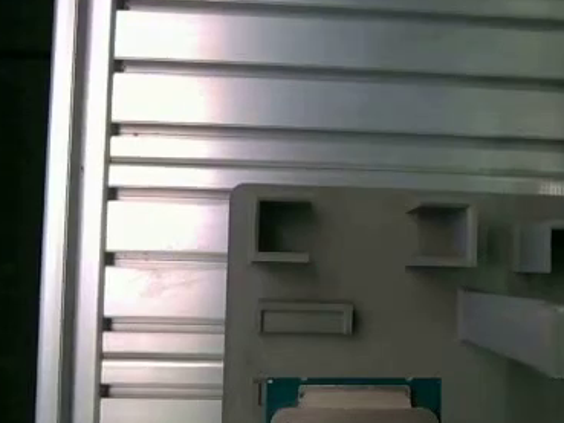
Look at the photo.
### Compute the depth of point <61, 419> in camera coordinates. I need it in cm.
36.6 cm

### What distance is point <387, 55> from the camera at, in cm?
38.7 cm

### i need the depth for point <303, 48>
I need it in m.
0.387 m

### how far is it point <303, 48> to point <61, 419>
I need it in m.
0.272 m

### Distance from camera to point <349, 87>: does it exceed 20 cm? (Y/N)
Y

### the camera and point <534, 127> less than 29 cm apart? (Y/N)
N

